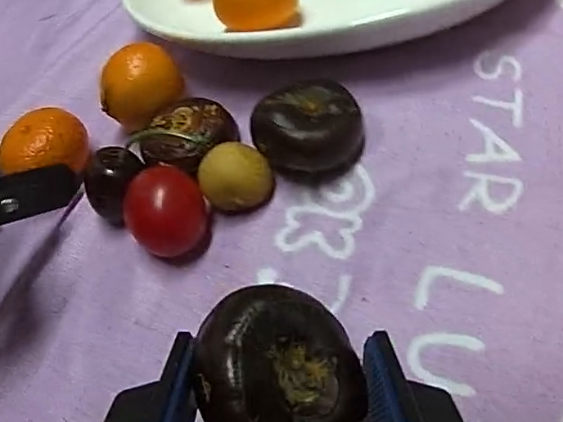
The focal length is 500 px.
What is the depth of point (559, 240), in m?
0.140
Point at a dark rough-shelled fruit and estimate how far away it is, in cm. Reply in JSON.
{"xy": [276, 370], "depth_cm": 10.6}
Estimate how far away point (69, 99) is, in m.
0.258
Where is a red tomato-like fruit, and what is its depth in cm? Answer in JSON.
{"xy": [163, 199], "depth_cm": 16.5}
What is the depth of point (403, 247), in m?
0.156
